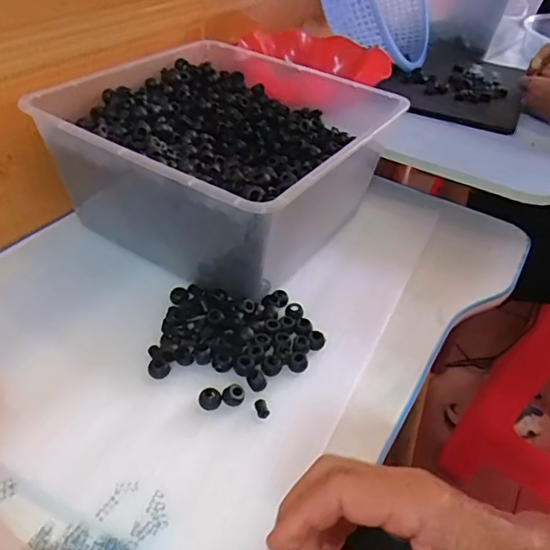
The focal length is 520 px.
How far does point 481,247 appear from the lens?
2.175ft

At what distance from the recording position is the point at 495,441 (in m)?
0.977

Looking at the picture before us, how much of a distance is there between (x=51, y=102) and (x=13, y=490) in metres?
0.379

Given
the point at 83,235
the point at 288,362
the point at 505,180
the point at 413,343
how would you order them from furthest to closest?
the point at 505,180 > the point at 83,235 > the point at 413,343 > the point at 288,362

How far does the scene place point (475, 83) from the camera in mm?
906

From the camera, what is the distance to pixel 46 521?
13.57 inches

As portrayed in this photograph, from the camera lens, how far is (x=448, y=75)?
948mm

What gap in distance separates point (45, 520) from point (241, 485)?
0.133 meters

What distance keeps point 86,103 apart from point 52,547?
44.4cm

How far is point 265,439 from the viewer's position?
39.7cm

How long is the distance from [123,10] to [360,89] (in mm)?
288

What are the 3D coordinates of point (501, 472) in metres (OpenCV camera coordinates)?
(0.430, 0.373, 0.976)

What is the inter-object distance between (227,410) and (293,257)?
0.195 metres

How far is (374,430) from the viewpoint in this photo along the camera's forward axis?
428 millimetres

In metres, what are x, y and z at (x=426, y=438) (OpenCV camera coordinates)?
(0.334, 0.360, 1.135)

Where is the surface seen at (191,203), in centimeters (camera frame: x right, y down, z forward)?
(-7.0, -6.0, 43.2)

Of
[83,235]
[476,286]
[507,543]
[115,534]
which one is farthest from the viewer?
[476,286]

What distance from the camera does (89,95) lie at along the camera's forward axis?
573mm

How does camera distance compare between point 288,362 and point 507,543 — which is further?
point 288,362

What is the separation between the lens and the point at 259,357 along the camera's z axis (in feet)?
1.457

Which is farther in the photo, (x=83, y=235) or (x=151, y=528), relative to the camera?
(x=83, y=235)

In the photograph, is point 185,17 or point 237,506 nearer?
point 237,506

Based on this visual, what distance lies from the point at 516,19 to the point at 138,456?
3.845 feet
